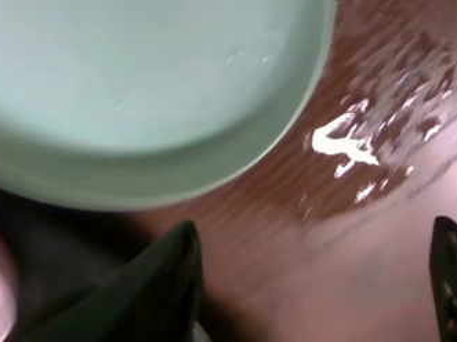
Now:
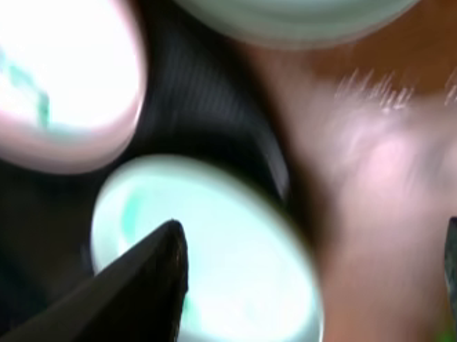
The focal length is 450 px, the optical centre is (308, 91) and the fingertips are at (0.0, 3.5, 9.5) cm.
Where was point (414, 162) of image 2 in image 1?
[349, 276]
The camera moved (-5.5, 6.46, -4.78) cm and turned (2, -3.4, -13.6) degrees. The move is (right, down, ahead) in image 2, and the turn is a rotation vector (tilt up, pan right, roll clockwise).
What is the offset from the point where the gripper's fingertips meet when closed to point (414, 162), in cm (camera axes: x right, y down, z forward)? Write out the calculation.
Match in image 1: (349, 276)
Lens distortion: small
With the camera's turn undone = (349, 276) rotated by (-2, 3.4, 13.6) degrees = (329, 303)
Shift in y = 303 − 162 = 141 px
Pixels from centre = 303 − 91 = 212 px
Depth = (focal length × move down − pixels from centre × move ahead) ÷ shift = (450 × 6.46 − 212 × (-4.78)) ÷ 141 = (2907 − (-1013.36)) ÷ 141 = 3920.36 ÷ 141 = 27.8 cm
Right of the camera = (x − centre x) × depth ÷ focal length = (414 − 308) × 27.8 ÷ 450 = 6.5 cm
Down from the camera = (y − centre y) × depth ÷ focal length = (162 − 91) × 27.8 ÷ 450 = 4.4 cm
Offset = (right, down, depth) − fingertips = (6.5, 4.4, 27.8) − (0.0, 3.5, 9.5) = (6.5, 0.9, 18.3) cm
Is that point where the fingertips would close? no
